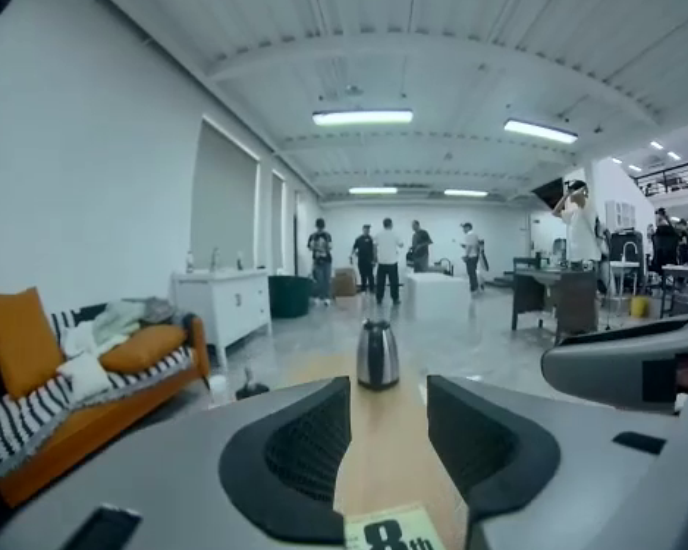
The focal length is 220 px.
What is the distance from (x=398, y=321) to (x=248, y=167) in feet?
10.55

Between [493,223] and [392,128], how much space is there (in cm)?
325.5

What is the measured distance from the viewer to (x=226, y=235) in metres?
2.81

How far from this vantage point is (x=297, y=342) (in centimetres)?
241.3

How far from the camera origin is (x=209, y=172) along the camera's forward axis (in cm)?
236.6

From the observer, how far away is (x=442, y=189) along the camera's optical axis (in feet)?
14.41

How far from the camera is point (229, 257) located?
2888 mm

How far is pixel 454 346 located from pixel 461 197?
389.1cm

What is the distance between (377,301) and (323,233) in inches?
65.75

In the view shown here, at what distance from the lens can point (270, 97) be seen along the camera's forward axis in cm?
231.0

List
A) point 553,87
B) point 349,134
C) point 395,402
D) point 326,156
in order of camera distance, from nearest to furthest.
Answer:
point 395,402, point 553,87, point 349,134, point 326,156

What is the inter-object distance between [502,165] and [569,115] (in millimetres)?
1964

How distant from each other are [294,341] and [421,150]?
12.292 feet

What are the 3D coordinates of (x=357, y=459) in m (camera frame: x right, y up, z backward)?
(0.014, -0.409, -0.414)

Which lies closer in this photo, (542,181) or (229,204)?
(229,204)

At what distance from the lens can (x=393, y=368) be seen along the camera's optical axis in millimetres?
679

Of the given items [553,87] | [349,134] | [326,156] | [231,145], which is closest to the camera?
[553,87]

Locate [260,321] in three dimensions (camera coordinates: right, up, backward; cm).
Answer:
(-95.5, -53.0, -250.0)

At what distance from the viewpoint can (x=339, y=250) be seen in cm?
513.2

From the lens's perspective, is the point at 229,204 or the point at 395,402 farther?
the point at 229,204

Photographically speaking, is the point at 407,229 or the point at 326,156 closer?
the point at 326,156

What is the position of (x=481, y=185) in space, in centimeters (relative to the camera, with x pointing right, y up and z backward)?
(304.2, 204.4, -415.8)

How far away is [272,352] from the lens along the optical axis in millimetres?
2152
